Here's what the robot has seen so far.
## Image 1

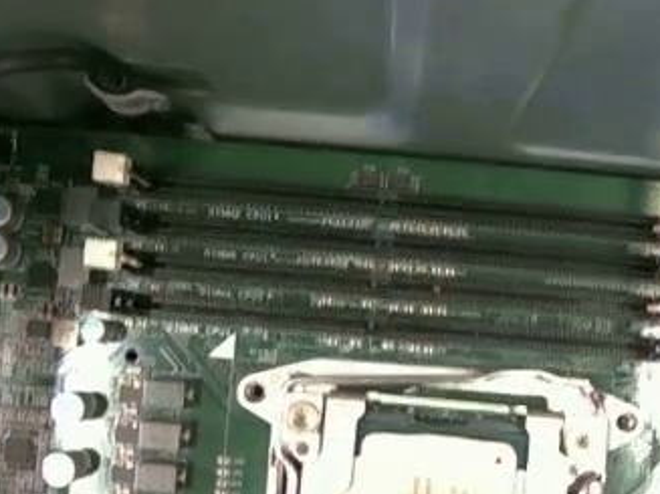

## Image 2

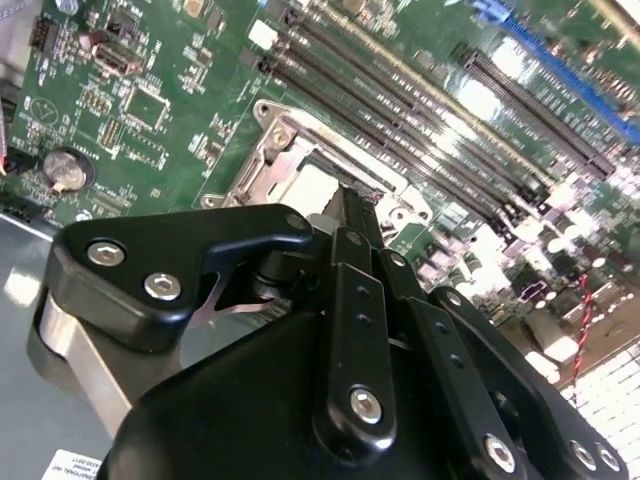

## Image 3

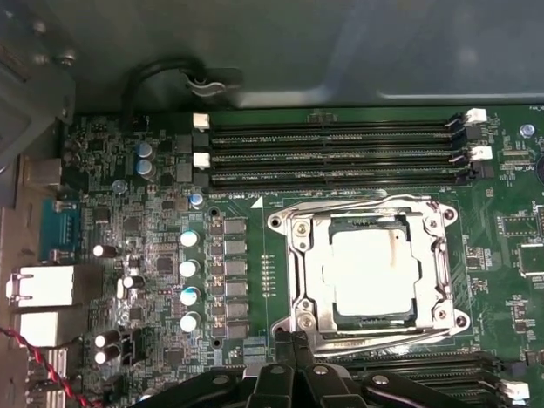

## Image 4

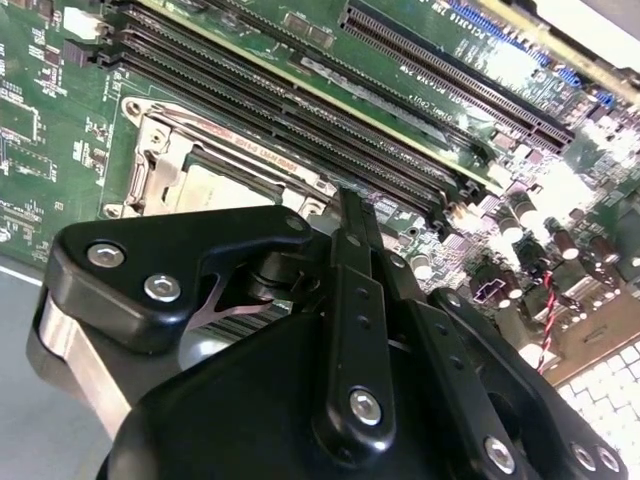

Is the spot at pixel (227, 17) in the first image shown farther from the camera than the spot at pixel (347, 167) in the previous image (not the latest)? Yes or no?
no
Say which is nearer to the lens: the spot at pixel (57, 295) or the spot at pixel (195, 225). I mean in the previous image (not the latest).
the spot at pixel (57, 295)
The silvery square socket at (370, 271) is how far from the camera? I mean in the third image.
0.172 meters
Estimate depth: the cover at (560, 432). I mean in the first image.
0.189 meters
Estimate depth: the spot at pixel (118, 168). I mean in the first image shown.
0.192 meters
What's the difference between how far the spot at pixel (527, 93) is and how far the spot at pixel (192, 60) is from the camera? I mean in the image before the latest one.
0.038 meters
